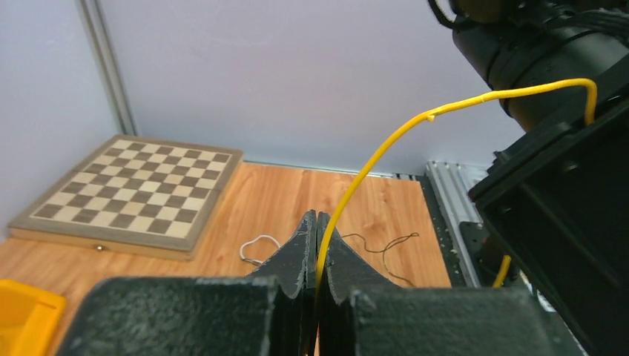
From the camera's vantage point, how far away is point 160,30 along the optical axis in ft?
2.070

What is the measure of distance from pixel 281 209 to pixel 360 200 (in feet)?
0.531

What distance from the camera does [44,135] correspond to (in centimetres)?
54.7

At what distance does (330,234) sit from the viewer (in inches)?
4.18

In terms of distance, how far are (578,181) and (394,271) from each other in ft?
1.394

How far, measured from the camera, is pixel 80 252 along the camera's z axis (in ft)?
1.606

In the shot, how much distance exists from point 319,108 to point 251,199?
0.257m

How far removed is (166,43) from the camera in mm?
645

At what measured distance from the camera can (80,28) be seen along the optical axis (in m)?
0.600

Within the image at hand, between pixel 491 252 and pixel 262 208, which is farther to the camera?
pixel 262 208

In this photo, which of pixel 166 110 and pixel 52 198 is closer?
pixel 52 198

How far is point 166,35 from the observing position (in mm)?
637

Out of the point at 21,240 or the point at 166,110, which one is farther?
the point at 166,110

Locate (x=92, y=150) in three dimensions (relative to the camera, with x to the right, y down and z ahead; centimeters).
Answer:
(-47.6, -6.3, 66.4)

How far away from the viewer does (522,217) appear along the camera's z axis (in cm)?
13.7

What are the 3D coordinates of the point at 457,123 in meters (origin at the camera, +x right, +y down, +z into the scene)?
(0.312, -0.131, 0.728)

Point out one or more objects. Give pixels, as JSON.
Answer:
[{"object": "thin yellow cable", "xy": [371, 159]}]

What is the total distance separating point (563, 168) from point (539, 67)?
6.7cm
